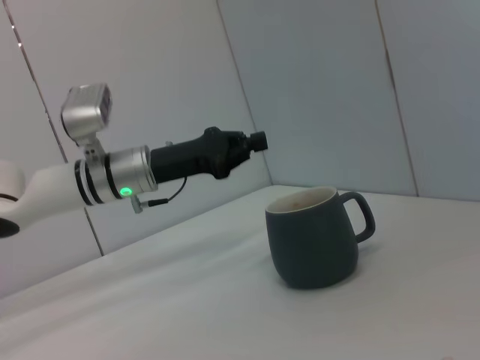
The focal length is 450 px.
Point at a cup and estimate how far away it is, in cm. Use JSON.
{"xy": [313, 236], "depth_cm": 45.9}
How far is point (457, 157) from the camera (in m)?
0.568
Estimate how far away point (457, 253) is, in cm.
45.7
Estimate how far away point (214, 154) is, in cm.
56.3
